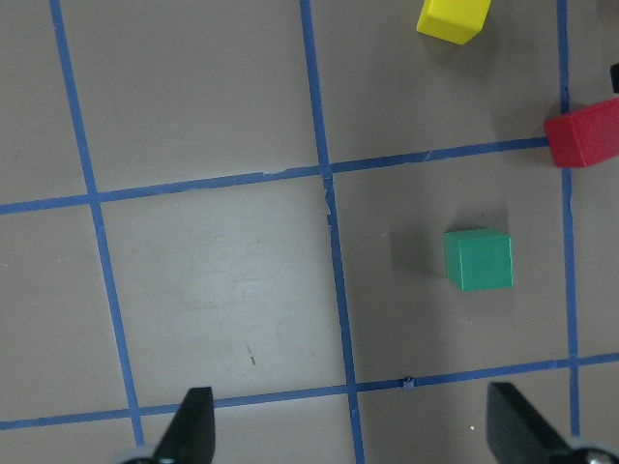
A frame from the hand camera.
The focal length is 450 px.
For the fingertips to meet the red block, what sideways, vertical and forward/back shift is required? 22.7 cm to the right; 11.7 cm up; 25.4 cm forward.
